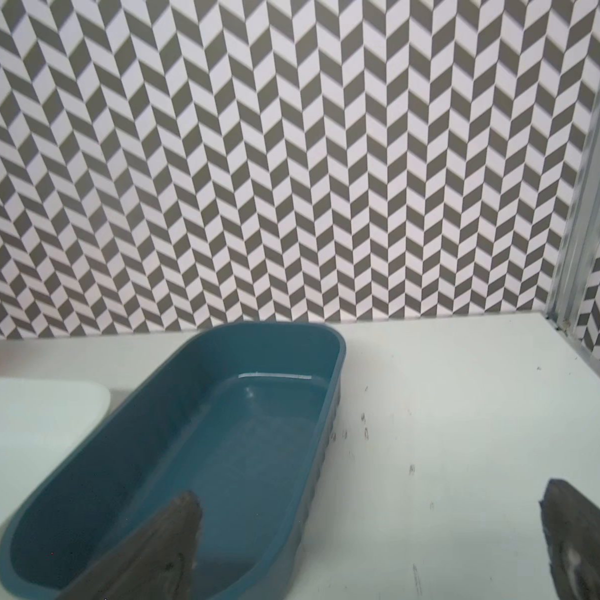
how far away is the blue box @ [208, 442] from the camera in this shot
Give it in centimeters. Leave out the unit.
29.6
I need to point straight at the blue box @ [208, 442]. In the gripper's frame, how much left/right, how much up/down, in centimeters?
11.8 to the left, 14.4 down
